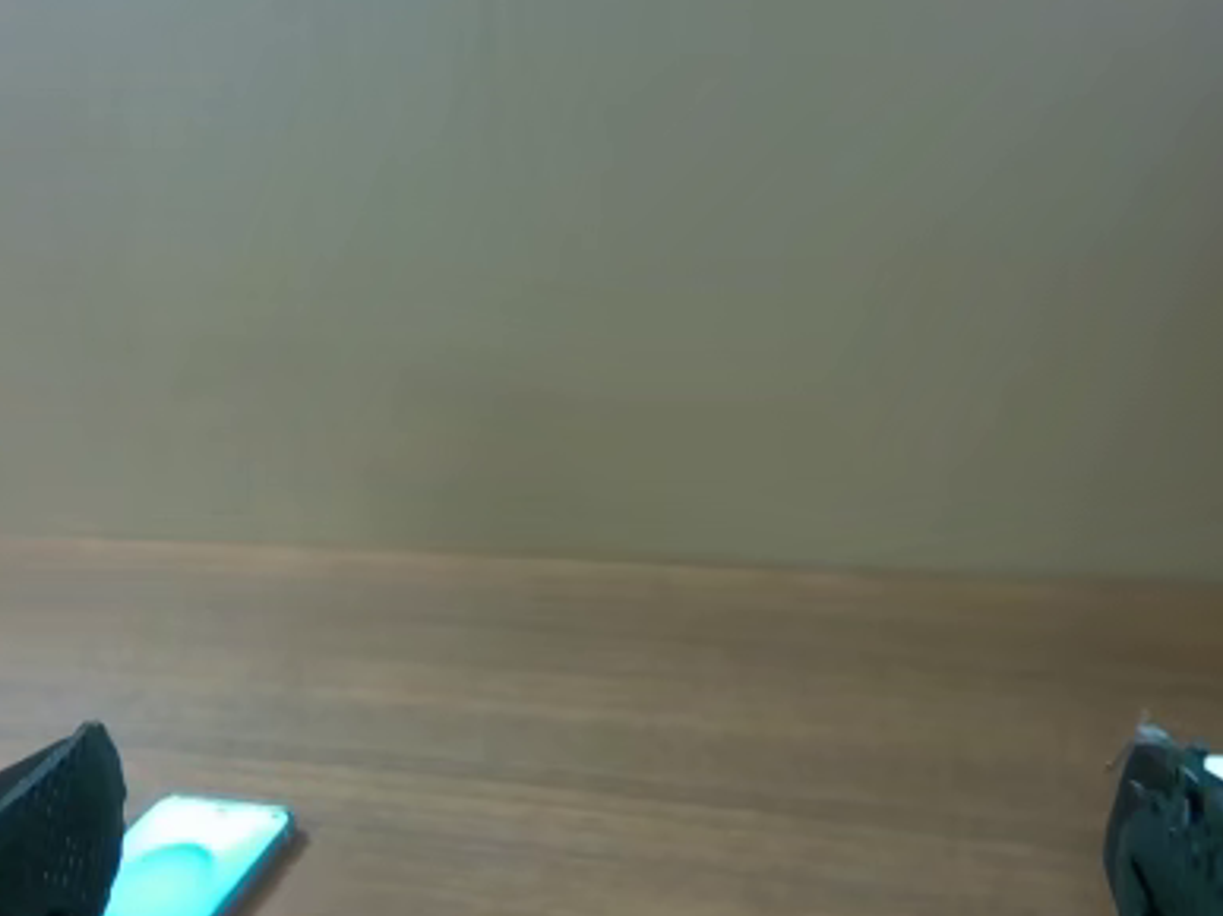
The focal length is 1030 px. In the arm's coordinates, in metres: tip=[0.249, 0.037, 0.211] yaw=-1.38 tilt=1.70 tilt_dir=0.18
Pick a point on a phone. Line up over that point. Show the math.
Phone: at (203, 841)
Spot straight below the gripper: below the image
Offset right in the image ≈ -0.181 m
Offset up in the image ≈ 0.264 m
Image right, in the arm's axes = (cos(yaw), sin(yaw)) = (cos(-1.38), sin(-1.38)) = (0.190, -0.982)
Image up, in the arm's axes = (-sin(yaw), cos(yaw)) = (0.982, 0.190)
Move = offset right × image right + offset up × image up = -0.181 × (0.190, -0.982) + 0.264 × (0.982, 0.190) = (0.225, 0.228) m
New position = tip + move = (0.249, 0.037) + (0.225, 0.228) = (0.474, 0.265) m
Distance to move = √(0.225² + 0.228²) = 0.320 m
Lined up to begin with (within 0.02 m)? 0.320 ≥ 0.02, so no
